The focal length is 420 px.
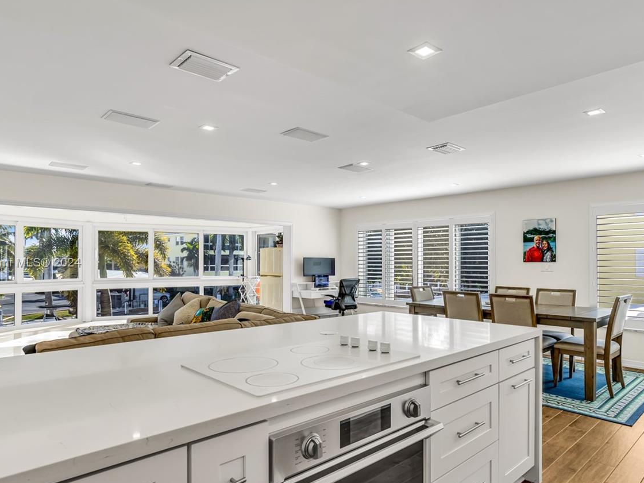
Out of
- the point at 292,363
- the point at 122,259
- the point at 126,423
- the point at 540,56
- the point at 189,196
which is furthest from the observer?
the point at 122,259

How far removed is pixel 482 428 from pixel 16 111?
12.8 ft

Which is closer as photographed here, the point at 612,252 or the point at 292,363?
the point at 292,363

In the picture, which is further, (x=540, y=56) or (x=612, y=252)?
(x=612, y=252)

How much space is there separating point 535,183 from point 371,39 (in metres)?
4.67

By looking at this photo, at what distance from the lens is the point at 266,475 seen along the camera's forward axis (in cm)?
107

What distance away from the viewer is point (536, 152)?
4217 millimetres

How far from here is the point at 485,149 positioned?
4.17 metres

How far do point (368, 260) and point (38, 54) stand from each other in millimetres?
6697

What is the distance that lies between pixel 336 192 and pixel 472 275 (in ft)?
8.69

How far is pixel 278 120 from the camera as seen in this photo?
3.51 metres

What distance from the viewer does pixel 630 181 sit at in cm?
501

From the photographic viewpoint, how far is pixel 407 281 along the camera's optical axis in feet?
25.7

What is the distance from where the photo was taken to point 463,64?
2.33 metres

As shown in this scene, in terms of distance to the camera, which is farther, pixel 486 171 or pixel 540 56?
pixel 486 171

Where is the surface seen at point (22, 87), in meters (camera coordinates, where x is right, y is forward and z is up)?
(-1.93, 2.96, 0.99)

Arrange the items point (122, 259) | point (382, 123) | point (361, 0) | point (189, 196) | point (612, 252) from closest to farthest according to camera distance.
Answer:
point (361, 0) < point (382, 123) < point (612, 252) < point (189, 196) < point (122, 259)

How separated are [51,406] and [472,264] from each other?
255 inches

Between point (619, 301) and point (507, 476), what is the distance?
2.70m

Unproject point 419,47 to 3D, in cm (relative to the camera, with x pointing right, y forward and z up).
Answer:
(51, 219, 100)

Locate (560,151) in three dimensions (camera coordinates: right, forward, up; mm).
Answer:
(2464, 4173, 921)

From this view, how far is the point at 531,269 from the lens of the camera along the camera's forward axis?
5944 millimetres

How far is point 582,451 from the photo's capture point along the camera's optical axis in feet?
8.69
